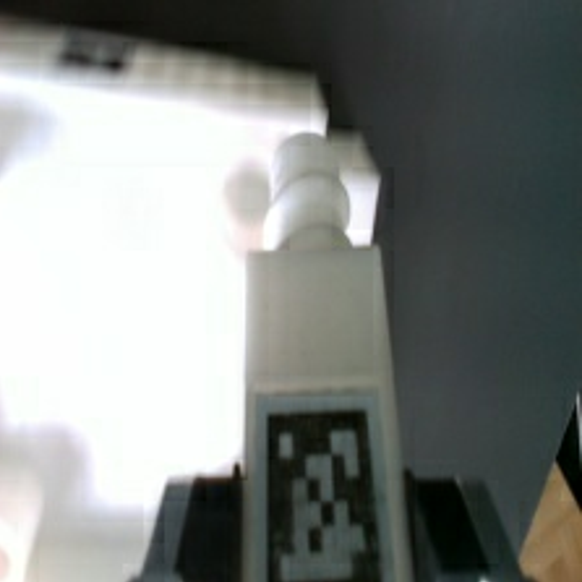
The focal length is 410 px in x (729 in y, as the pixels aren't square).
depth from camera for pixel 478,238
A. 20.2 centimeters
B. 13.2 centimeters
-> A. 20.2 centimeters
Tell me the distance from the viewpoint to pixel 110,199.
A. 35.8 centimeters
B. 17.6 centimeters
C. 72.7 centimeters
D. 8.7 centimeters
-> B. 17.6 centimeters
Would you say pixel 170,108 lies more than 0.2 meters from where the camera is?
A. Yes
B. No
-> B. No
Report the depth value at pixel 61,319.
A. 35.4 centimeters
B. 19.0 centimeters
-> B. 19.0 centimeters
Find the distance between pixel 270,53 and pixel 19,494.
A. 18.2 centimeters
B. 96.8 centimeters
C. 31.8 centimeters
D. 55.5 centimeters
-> A. 18.2 centimeters
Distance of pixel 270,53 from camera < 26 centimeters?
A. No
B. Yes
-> B. Yes
